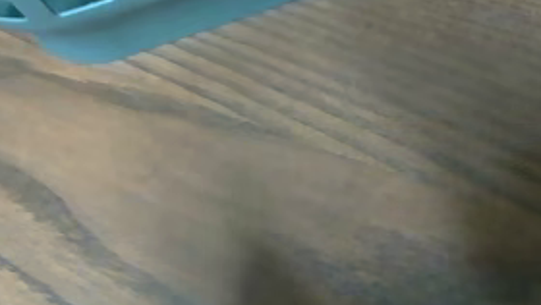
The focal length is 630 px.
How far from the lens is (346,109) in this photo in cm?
22.0

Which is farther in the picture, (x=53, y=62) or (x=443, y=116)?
(x=53, y=62)

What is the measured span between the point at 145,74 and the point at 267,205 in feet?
0.240

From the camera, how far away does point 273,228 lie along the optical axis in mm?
207

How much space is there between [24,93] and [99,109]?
0.034 metres

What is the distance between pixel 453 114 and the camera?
0.212m

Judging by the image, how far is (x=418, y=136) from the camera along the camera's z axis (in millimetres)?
211

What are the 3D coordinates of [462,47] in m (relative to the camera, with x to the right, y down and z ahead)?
(0.069, -0.038, 0.222)

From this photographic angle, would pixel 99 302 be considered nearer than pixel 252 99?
Yes

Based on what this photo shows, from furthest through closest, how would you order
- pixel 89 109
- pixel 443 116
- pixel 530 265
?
pixel 89 109
pixel 443 116
pixel 530 265

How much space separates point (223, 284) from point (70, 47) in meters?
0.105

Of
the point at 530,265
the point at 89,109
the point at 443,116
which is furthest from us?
the point at 89,109

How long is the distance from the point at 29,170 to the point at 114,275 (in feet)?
0.179

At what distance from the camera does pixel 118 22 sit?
0.219 metres

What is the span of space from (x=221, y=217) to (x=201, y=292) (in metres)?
0.025

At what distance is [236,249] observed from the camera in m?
0.206

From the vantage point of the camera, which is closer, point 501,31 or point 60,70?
point 501,31

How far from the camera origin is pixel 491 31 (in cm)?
22.3

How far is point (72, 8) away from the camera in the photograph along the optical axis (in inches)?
7.99

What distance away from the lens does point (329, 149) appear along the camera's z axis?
215 mm

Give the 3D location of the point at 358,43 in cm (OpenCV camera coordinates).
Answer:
(3.3, -4.1, 23.0)

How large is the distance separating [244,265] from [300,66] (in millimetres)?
75

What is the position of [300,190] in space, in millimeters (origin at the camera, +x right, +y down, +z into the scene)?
(10, 12, 211)
